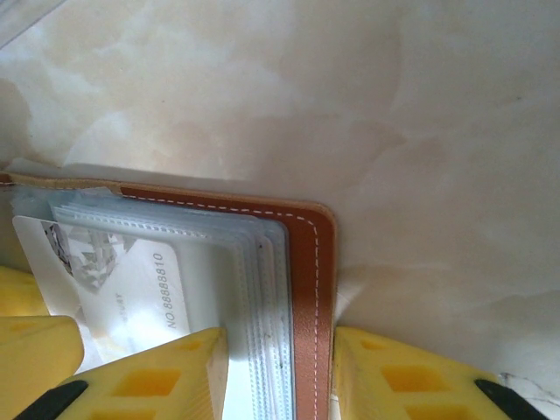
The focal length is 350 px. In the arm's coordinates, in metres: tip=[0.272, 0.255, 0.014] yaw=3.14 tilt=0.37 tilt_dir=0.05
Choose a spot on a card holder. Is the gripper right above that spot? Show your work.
Card holder: pixel (308, 288)
Going straight down, the gripper lands at: (282, 343)
Error right in the picture ~ 0.006 m
Error up in the picture ~ 0.020 m
Picture right, in the arm's axes = (cos(yaw), sin(yaw)) = (cos(3.14), sin(3.14)) = (-1.000, 0.002)
Picture up, in the arm's axes = (-sin(yaw), cos(yaw)) = (-0.002, -1.000)
Move = error right * picture right + error up * picture up = 0.006 * (-1.000, 0.002) + 0.020 * (-0.002, -1.000) = (-0.006, -0.020) m
New position = tip + move = (0.272, 0.255) + (-0.006, -0.020) = (0.266, 0.235) m
Distance to move = sqrt((-0.006)**2 + (-0.020)**2) = 0.021 m
Lined up (within 0.02 m)? 0.021 >= 0.02, so no
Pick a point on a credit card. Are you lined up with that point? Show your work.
Credit card: pixel (130, 297)
Going straight down, the gripper lands at: (282, 343)
Error right in the picture ~ -0.043 m
Error up in the picture ~ 0.009 m
Picture right, in the arm's axes = (cos(yaw), sin(yaw)) = (cos(3.14), sin(3.14)) = (-1.000, 0.002)
Picture up, in the arm's axes = (-sin(yaw), cos(yaw)) = (-0.002, -1.000)
Move = error right * picture right + error up * picture up = -0.043 * (-1.000, 0.002) + 0.009 * (-0.002, -1.000) = (0.043, -0.009) m
New position = tip + move = (0.272, 0.255) + (0.043, -0.009) = (0.315, 0.246) m
Distance to move = sqrt(0.043**2 + (-0.009)**2) = 0.044 m
Lined up (within 0.02 m)? 0.044 >= 0.02, so no
